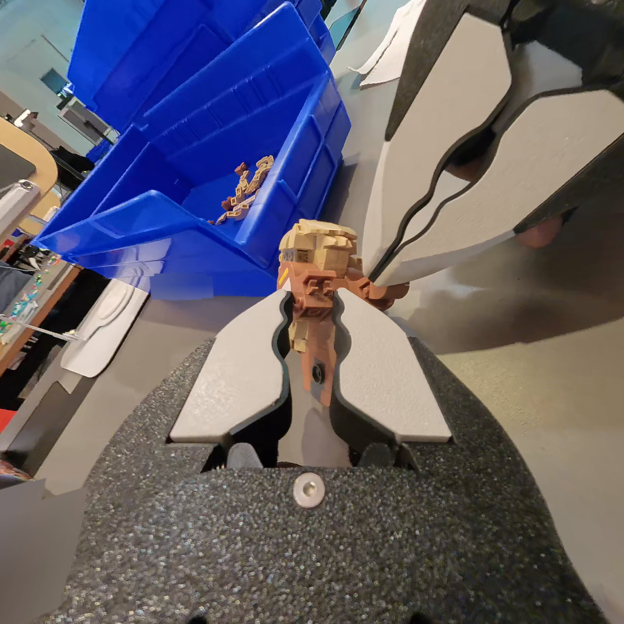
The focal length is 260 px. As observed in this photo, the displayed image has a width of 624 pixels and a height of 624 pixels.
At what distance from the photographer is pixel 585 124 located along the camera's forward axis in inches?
3.17

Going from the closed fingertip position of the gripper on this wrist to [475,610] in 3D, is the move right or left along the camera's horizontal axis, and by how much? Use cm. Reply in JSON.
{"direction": "right", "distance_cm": 2.4}

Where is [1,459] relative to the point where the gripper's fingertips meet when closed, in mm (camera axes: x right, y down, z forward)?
(-389, 195, 185)

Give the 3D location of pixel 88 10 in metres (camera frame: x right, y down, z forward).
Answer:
(-0.228, -0.308, 0.267)

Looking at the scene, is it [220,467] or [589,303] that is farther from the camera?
[589,303]

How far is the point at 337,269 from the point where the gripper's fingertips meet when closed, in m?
0.022

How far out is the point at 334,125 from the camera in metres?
0.247

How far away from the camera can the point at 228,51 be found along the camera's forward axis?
24.8cm

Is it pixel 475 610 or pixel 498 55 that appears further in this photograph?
pixel 498 55

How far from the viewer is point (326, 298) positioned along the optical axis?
0.136 metres

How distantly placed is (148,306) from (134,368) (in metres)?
0.096

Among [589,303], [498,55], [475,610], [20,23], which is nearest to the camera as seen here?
[475,610]

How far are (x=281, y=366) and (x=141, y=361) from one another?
298 millimetres

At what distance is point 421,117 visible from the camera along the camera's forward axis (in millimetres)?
97

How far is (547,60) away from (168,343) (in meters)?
0.346

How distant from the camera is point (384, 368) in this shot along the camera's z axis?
0.082 meters

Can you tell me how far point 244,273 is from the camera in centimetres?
20.2

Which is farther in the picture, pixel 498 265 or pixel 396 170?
pixel 498 265

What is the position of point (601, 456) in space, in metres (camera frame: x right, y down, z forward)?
(0.116, 0.058, 0.105)

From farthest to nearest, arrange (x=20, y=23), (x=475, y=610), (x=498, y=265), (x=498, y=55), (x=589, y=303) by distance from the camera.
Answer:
(x=20, y=23) → (x=498, y=265) → (x=589, y=303) → (x=498, y=55) → (x=475, y=610)

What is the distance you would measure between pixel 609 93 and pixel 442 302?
10.7 cm

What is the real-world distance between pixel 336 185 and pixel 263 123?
112 mm

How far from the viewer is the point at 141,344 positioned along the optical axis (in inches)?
12.91

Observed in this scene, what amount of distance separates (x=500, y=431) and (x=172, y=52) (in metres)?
0.424

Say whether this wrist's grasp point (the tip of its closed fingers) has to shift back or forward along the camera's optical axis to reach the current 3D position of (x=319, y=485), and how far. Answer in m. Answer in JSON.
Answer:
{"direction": "back", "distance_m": 0.093}

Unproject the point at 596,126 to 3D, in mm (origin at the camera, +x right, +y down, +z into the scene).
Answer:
(87, -57, 80)

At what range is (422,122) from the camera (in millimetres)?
97
